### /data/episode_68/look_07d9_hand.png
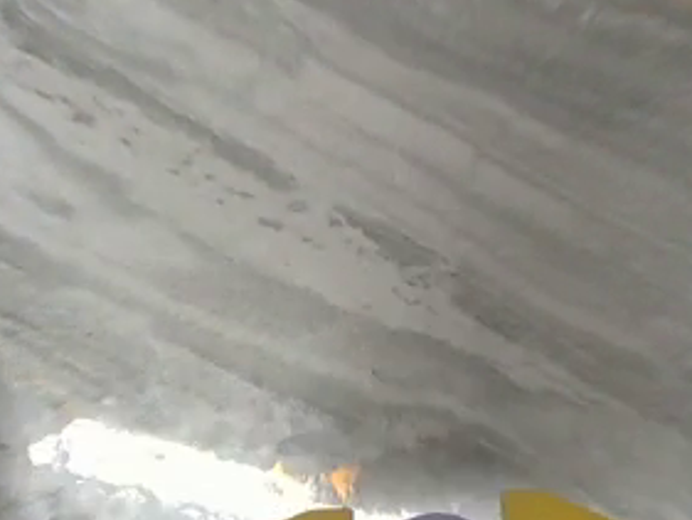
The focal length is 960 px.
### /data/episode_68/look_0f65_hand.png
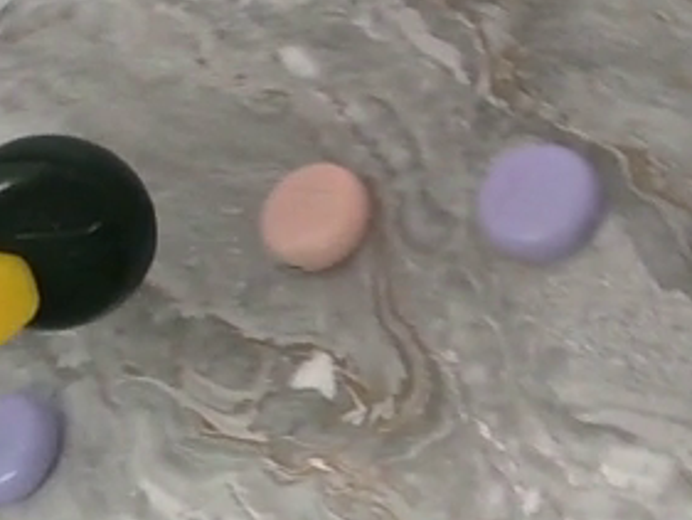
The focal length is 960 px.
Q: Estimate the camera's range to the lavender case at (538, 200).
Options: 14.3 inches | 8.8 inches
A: 14.3 inches
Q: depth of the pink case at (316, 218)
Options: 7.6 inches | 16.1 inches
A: 16.1 inches
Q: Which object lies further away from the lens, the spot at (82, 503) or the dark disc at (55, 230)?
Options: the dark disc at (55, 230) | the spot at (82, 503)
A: the spot at (82, 503)
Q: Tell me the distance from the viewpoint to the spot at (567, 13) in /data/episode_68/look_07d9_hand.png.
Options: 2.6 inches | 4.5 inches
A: 4.5 inches
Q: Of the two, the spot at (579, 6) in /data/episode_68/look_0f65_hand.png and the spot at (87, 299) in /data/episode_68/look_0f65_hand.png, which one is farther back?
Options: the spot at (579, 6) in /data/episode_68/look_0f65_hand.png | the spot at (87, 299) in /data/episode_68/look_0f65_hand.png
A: the spot at (579, 6) in /data/episode_68/look_0f65_hand.png
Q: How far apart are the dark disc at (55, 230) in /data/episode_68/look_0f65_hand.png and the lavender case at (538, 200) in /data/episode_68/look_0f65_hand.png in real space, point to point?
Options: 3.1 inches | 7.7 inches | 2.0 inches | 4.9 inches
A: 7.7 inches
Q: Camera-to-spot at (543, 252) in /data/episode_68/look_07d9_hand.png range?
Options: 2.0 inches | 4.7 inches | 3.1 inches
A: 4.7 inches
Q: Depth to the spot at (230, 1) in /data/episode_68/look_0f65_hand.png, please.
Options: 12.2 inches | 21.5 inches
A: 21.5 inches
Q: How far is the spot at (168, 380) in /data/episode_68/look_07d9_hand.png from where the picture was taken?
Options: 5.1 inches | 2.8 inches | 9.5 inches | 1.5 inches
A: 5.1 inches
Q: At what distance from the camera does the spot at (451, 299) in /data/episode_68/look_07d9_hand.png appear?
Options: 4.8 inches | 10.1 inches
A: 4.8 inches
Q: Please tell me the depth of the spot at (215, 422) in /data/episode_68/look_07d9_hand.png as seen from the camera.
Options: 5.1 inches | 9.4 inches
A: 5.1 inches
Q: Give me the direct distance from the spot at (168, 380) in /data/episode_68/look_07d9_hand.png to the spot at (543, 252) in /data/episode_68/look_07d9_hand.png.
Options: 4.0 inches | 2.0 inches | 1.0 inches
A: 2.0 inches
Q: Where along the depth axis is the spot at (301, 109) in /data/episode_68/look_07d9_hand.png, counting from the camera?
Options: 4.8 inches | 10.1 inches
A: 4.8 inches
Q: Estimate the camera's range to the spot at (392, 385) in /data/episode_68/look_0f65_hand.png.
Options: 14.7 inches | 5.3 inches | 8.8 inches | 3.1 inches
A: 14.7 inches
